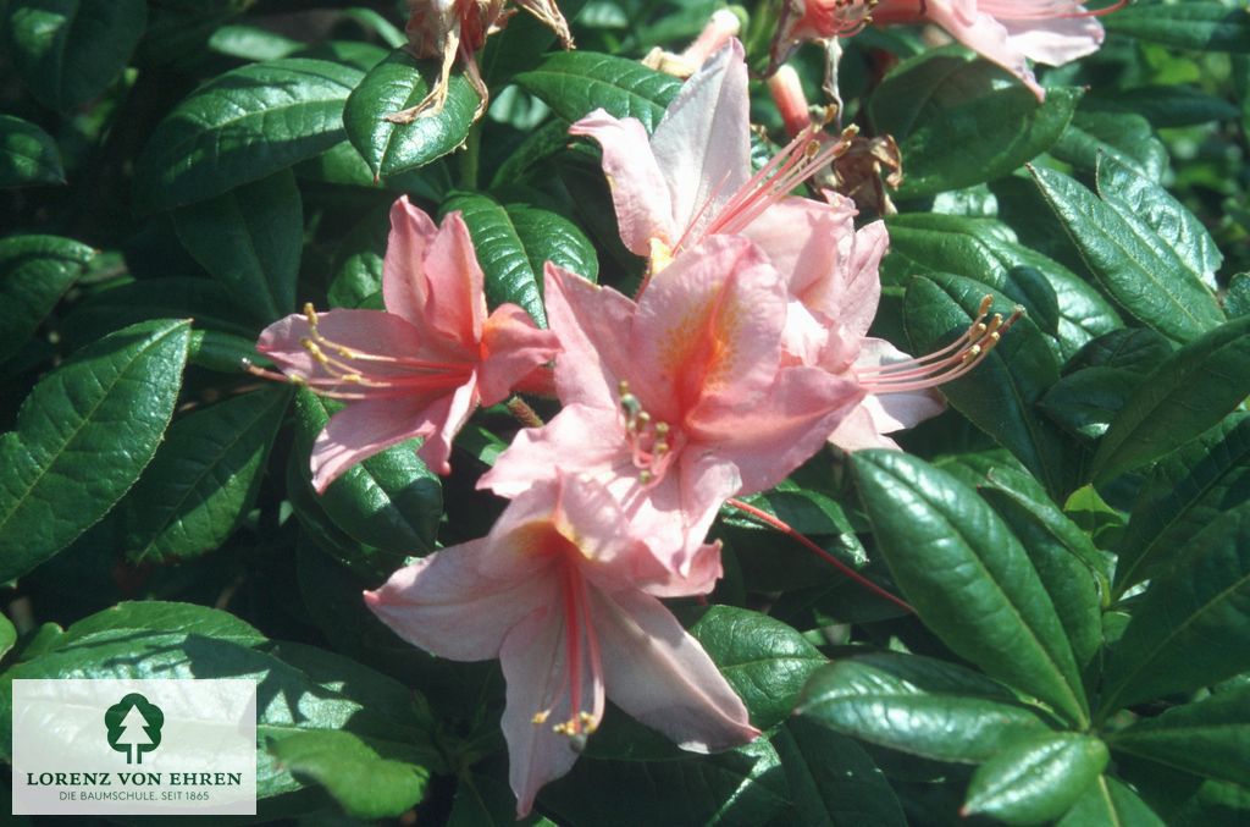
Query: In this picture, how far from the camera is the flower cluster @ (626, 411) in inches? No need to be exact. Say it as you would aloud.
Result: fourteen inches
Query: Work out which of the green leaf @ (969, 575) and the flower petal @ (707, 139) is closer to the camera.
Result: the green leaf
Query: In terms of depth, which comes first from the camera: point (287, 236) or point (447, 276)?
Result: point (447, 276)
